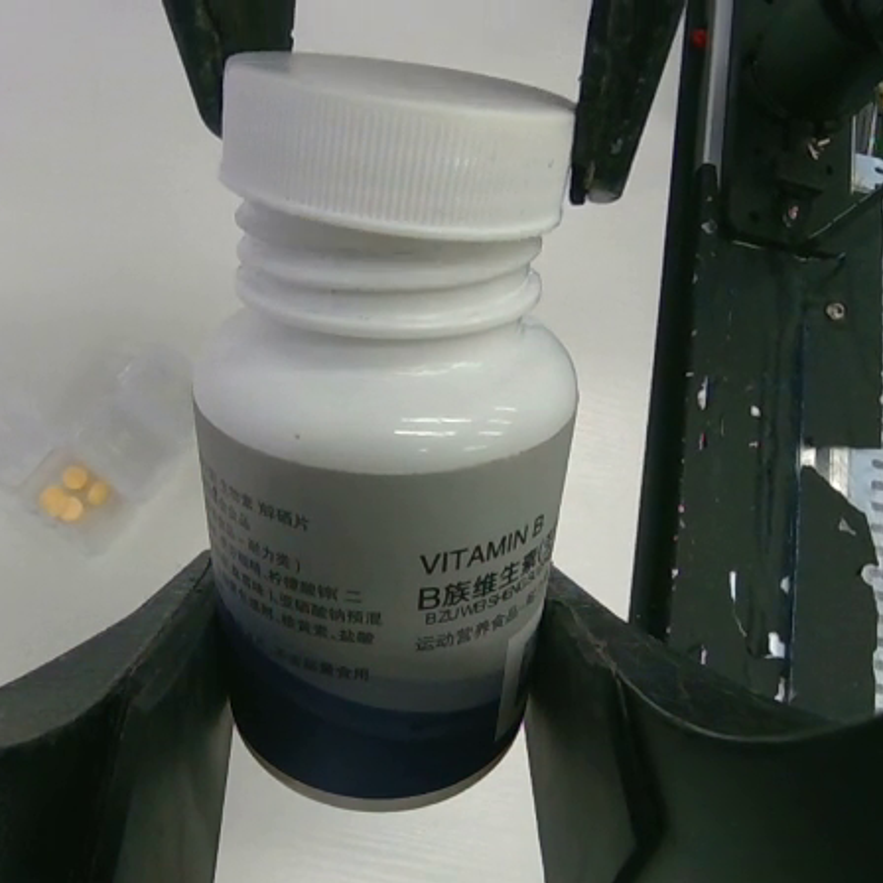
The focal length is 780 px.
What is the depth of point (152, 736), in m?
0.090
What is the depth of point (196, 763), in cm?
10.9
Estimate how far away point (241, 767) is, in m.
0.312
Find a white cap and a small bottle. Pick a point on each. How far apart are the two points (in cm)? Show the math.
White cap: pixel (401, 144), depth ≈ 7.1 cm
Small bottle: pixel (383, 475), depth ≈ 8.3 cm
Gap across the image ≈ 3.1 cm
Depth gap = 8.3 − 7.1 = 1.2 cm
Total distance = √(gap across the image² + depth gap²) = √(3.1² + 1.2²) = 3.3 cm
